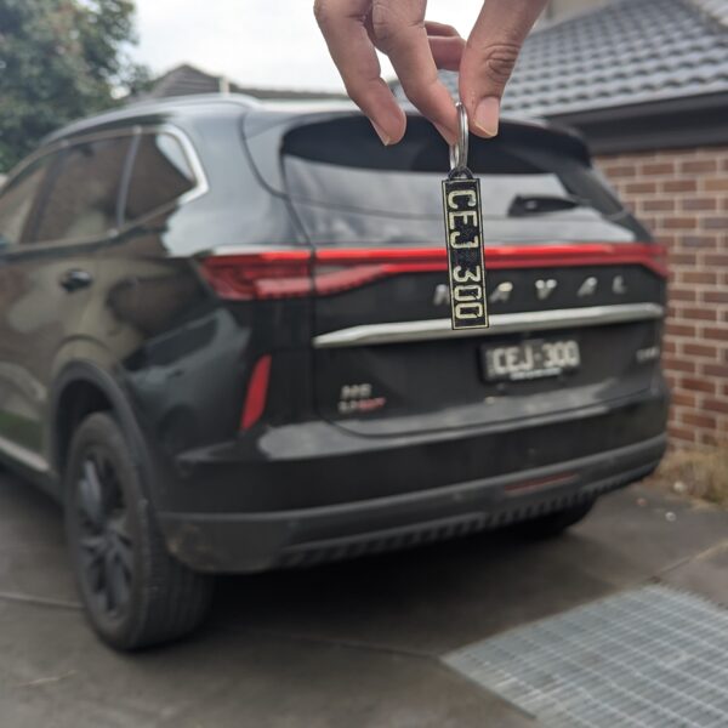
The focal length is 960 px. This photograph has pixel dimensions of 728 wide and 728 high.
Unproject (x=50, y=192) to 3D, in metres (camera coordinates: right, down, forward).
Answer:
(-1.31, -0.72, 4.03)

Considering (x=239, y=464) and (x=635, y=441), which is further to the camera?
(x=635, y=441)

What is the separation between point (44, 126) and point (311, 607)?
19.2 meters

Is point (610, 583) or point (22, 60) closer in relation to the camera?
point (610, 583)

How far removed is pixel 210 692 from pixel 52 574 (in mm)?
1277

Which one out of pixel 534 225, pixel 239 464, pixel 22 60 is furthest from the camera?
pixel 22 60

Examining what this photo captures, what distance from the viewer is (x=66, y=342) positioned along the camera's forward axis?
340 cm

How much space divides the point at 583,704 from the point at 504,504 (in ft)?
2.05

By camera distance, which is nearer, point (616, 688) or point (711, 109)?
point (616, 688)

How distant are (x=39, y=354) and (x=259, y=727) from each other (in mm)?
1701

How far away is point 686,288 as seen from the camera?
5441mm

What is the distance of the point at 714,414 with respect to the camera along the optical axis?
5.36 m

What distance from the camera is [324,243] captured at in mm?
2689

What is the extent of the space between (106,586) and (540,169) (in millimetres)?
2076

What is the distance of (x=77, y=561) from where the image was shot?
342 centimetres

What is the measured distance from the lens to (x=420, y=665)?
10.1ft

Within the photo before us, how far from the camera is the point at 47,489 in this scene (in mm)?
3787

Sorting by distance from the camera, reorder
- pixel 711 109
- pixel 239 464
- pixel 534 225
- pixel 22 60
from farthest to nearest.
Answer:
pixel 22 60 > pixel 711 109 > pixel 534 225 > pixel 239 464

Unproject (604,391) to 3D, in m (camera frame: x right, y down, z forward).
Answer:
(0.83, 0.09, 3.31)

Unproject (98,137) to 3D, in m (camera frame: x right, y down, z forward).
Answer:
(-1.02, -0.87, 3.73)

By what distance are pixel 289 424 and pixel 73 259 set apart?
132 centimetres

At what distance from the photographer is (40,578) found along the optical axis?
3891 millimetres

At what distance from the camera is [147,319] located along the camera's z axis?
2.90 m
